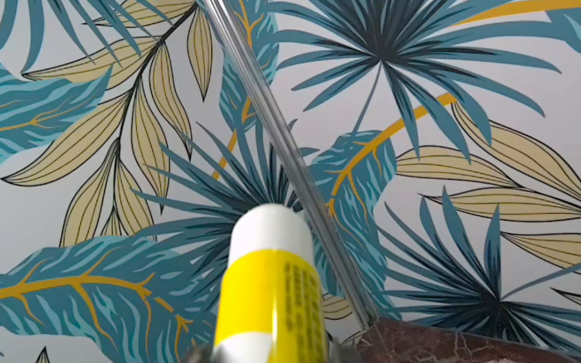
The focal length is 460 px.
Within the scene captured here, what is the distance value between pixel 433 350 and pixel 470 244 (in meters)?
0.191

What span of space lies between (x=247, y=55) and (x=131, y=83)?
0.783ft

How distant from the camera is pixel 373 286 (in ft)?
3.283

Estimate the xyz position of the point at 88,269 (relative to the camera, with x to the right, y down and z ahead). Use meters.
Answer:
(-0.318, 0.123, 0.737)

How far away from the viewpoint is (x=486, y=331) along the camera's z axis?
0.835m

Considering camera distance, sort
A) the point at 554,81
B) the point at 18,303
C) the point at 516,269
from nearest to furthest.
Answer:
the point at 554,81, the point at 18,303, the point at 516,269

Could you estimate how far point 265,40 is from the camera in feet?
2.846

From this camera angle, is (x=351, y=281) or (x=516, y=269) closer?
(x=516, y=269)

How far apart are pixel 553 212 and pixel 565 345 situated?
0.208 meters

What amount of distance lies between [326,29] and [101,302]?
0.546 m

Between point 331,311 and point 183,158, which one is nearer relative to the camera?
point 183,158

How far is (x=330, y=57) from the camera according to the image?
78.0cm

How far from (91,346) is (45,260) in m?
0.142

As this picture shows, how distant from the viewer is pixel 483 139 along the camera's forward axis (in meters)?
0.667

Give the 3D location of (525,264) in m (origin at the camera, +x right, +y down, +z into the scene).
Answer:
(0.339, 0.106, 0.720)

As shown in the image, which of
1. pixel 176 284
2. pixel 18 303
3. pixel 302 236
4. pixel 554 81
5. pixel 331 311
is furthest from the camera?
pixel 331 311

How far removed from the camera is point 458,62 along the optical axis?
0.631m

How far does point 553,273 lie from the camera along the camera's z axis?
2.281 ft

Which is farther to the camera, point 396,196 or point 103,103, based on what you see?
point 396,196

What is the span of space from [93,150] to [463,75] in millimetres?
579

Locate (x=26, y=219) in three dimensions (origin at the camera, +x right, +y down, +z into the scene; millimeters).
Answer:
(-395, 50, 687)

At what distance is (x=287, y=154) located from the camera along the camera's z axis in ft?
3.143

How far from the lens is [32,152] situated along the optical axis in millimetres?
693
